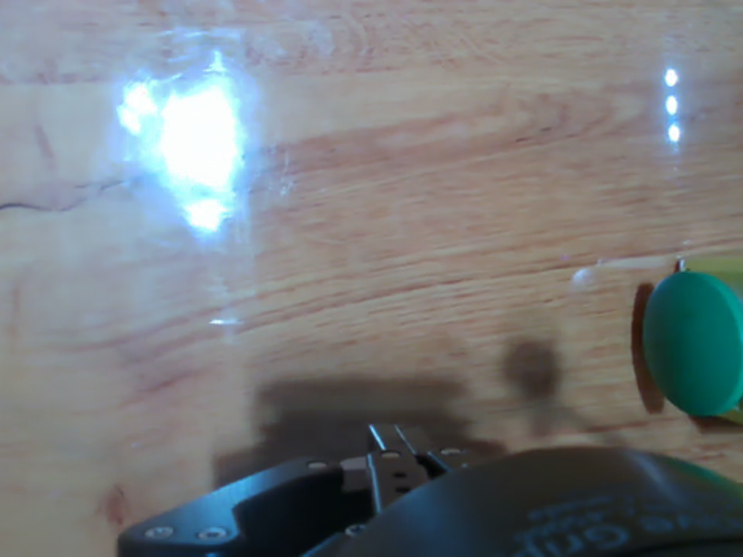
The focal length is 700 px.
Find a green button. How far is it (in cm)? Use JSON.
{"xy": [697, 333], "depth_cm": 29.6}
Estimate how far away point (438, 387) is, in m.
0.331
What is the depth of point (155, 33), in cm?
31.3
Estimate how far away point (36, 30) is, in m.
0.309
